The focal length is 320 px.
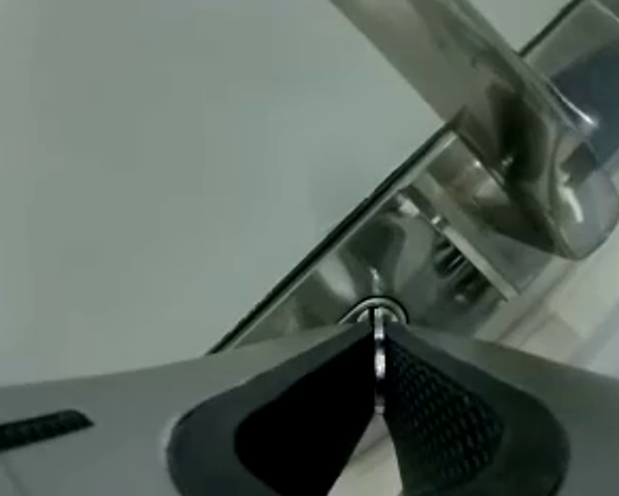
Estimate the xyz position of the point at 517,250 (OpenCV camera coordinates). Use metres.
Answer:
(0.076, 0.004, 0.104)

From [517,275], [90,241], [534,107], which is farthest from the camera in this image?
[90,241]

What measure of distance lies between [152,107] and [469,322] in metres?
0.164

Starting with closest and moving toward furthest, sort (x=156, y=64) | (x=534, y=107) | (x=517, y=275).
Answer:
(x=534, y=107)
(x=517, y=275)
(x=156, y=64)

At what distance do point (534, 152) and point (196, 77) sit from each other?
0.136 meters

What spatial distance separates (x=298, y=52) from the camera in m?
0.118

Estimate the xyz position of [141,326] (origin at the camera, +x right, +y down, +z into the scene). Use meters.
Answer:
(-0.082, 0.040, 0.157)

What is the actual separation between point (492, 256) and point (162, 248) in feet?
0.456

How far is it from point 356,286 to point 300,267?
0.025m

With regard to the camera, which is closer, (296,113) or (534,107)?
(534,107)

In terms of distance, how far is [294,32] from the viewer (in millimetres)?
117

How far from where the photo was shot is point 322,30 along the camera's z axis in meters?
0.114

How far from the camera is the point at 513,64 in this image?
0.046 meters

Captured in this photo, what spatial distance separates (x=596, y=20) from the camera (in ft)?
0.269

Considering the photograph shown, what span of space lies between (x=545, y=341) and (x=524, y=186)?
0.269 feet

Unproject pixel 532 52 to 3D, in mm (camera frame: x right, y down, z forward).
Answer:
(90, -78, 94)

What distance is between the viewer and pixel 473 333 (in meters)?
0.117

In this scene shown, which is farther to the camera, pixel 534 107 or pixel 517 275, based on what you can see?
pixel 517 275

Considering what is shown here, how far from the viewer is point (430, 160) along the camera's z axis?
0.106 metres

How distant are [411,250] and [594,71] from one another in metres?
0.113

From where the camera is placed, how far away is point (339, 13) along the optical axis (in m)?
0.111

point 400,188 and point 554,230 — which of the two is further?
point 400,188

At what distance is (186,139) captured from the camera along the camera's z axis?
0.135 metres
